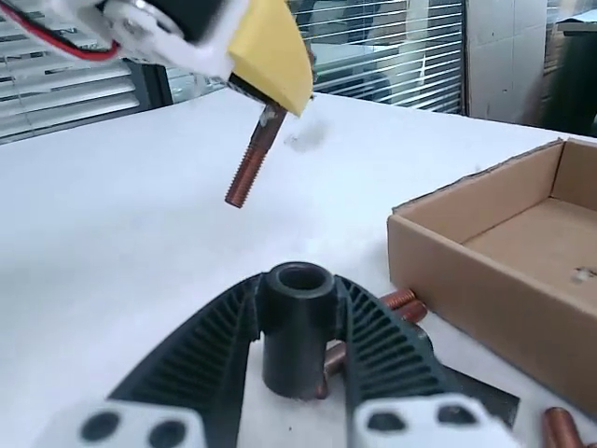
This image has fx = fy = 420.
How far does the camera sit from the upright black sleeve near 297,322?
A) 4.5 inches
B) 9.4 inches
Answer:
A)
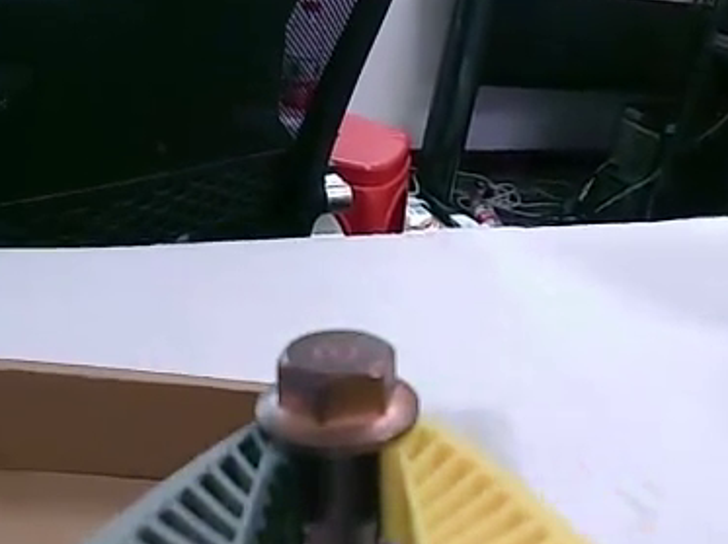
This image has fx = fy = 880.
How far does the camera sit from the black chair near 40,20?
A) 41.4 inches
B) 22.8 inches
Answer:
B)
